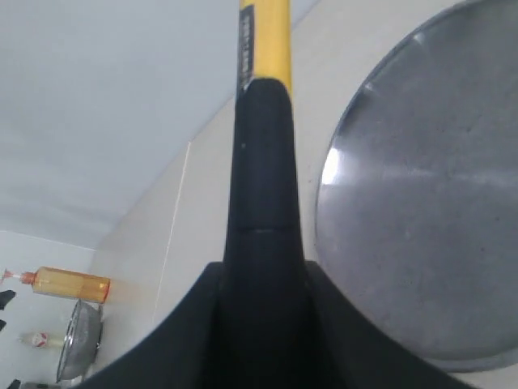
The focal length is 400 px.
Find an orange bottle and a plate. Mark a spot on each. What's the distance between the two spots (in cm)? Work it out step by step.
Orange bottle: pixel (65, 285), depth ≈ 126.5 cm
Plate: pixel (421, 203), depth ≈ 23.1 cm
Gap across the image ≈ 76.9 cm
Depth gap = 126.5 - 23.1 = 103.4 cm
Straight-line distance = √(gap across the image² + depth gap²) = √(76.9² + 103.4²) = 128.9 cm
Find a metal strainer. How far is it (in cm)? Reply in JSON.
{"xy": [77, 349], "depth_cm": 109.1}
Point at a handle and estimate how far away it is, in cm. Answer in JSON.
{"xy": [264, 162], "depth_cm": 9.3}
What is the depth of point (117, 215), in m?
1.362
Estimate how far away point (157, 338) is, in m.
0.077
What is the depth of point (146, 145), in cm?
84.3
